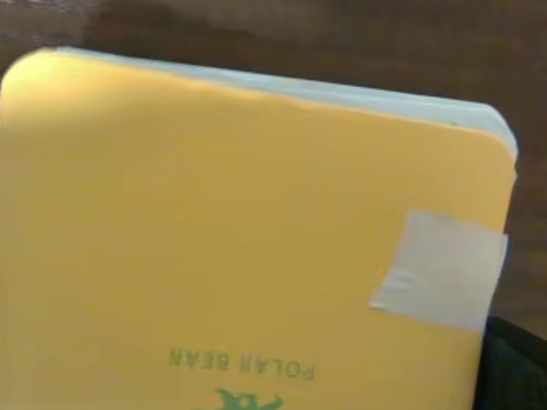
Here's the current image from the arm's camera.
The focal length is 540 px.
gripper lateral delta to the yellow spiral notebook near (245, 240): 0.007m to the right
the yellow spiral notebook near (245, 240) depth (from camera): 0.079m
